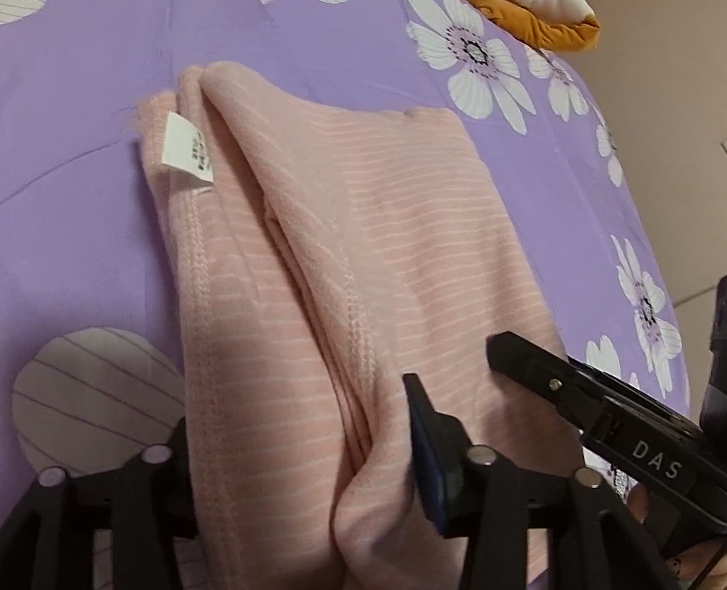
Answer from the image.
Is the distance from the camera to the pink garment @ <323, 256> smaller than the distance from the camera to the spot at pixel <520, 154>?
Yes.

For my depth test, please say which of the spot at pixel <114, 489> and the purple floral bedspread @ <17, 195> is the farther object.
The purple floral bedspread @ <17, 195>.

Depth of the spot at pixel <197, 433> from the viewer?
76mm.

Guess how far the spot at pixel <258, 377> is from the lens.
87mm.

Which would the camera see as farther away: the spot at pixel <119, 11> or the spot at pixel <92, 69>?
The spot at pixel <119, 11>.

So how far away from us is the spot at pixel <247, 262> in this picture?
99mm.

